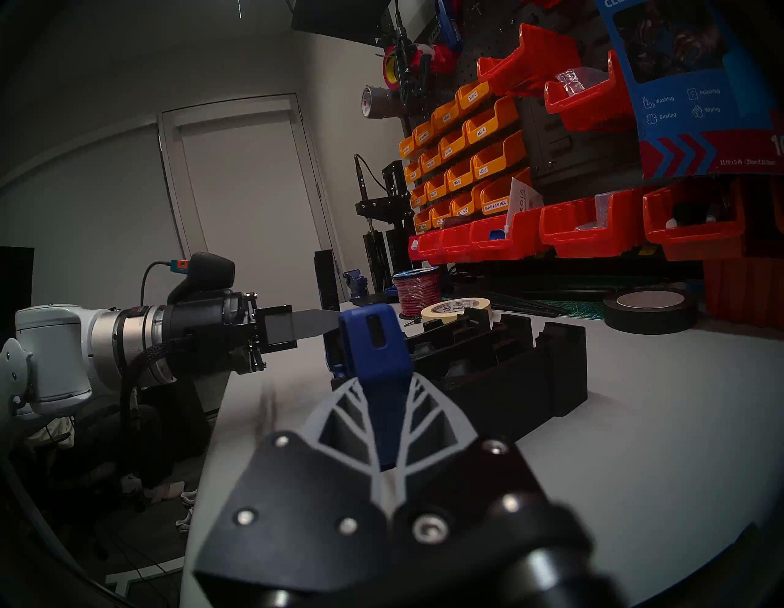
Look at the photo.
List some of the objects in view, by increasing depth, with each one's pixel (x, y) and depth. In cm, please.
black tape roll: [652, 310]; 27.8 cm
red plastic bin: [606, 106]; 28.9 cm
red plastic bin: [624, 231]; 30.9 cm
red plastic bin: [541, 54]; 35.8 cm
green cutting mat: [587, 309]; 40.0 cm
red plastic bin: [523, 239]; 45.5 cm
orange plastic bin: [504, 112]; 52.9 cm
beige masking tape roll: [448, 311]; 53.3 cm
red wire spool: [418, 289]; 56.2 cm
orange plastic bin: [499, 156]; 61.6 cm
red plastic bin: [456, 242]; 62.8 cm
orange plastic bin: [460, 175]; 71.0 cm
red plastic bin: [415, 254]; 80.0 cm
white door: [238, 180]; 214.5 cm

